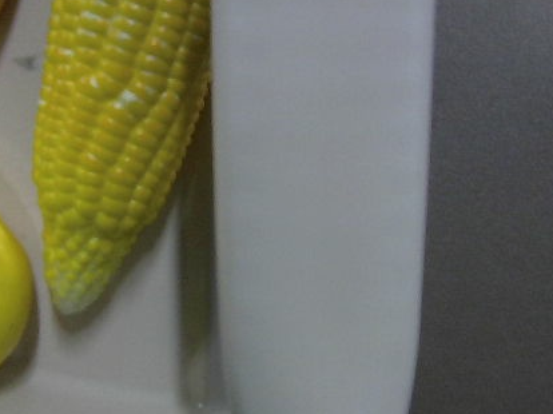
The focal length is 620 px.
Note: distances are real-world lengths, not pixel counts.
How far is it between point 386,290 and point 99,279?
10.7 centimetres

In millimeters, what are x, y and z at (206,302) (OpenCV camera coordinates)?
(-23, 32, 203)

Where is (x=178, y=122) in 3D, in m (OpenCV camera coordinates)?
(-0.027, -0.024, 0.172)

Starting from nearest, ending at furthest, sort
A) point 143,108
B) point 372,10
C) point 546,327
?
point 372,10, point 143,108, point 546,327

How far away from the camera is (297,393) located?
107 mm

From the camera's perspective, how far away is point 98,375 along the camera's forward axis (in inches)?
8.06

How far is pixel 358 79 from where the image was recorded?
103 millimetres

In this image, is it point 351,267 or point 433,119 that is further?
point 433,119

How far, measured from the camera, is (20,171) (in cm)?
21.0

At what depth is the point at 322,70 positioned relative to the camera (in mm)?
103

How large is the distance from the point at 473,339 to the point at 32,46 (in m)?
0.172

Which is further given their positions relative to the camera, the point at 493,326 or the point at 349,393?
the point at 493,326

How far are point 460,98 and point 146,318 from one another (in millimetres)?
124

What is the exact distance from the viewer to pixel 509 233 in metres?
0.193

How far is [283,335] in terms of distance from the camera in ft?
0.350

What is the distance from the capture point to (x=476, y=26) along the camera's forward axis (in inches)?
7.76

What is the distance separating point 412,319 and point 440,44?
119mm

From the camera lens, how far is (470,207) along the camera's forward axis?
0.196 metres

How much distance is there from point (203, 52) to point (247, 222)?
0.251 feet

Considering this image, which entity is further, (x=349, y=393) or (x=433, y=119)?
(x=433, y=119)

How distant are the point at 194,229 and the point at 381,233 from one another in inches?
4.16

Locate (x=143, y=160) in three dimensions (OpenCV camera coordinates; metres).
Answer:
(-0.037, -0.013, 0.170)

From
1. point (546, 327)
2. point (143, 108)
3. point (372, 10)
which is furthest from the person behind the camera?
point (546, 327)
